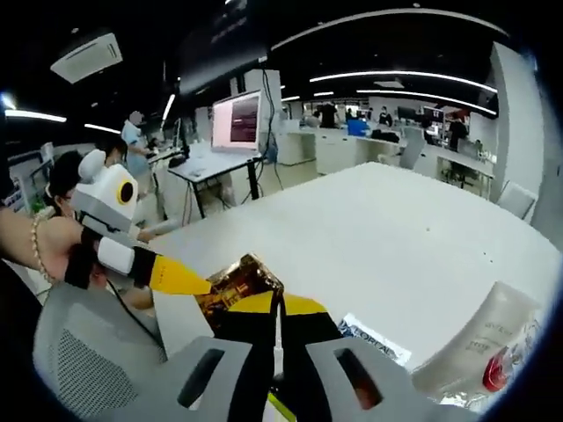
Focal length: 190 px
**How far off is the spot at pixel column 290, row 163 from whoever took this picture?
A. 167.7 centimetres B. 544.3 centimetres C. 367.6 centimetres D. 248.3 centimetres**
C.

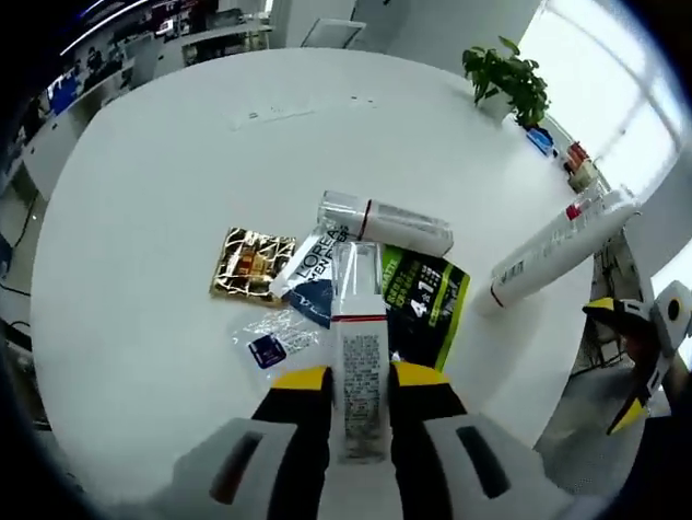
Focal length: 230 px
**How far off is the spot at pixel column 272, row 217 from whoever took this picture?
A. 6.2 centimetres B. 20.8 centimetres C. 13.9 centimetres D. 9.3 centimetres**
B.

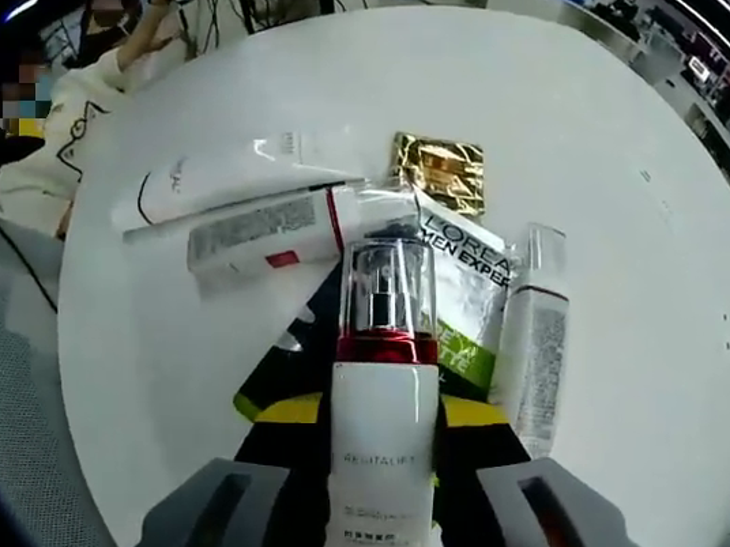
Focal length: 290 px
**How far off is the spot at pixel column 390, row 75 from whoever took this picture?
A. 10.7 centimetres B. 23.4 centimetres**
B.

